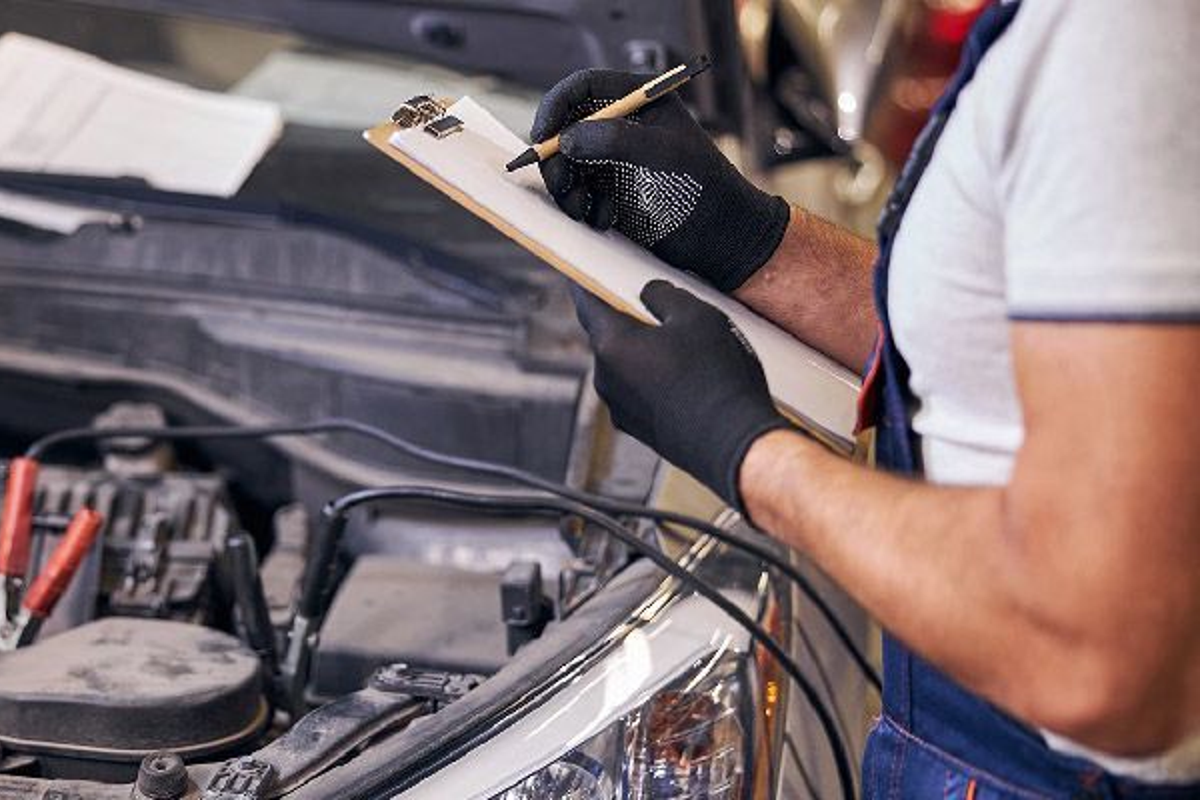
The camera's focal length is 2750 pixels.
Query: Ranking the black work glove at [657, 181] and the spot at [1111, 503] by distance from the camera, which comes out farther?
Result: The black work glove at [657, 181]
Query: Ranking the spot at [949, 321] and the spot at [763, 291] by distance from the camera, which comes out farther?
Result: The spot at [763, 291]
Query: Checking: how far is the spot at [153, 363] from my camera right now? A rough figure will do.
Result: About 8 feet
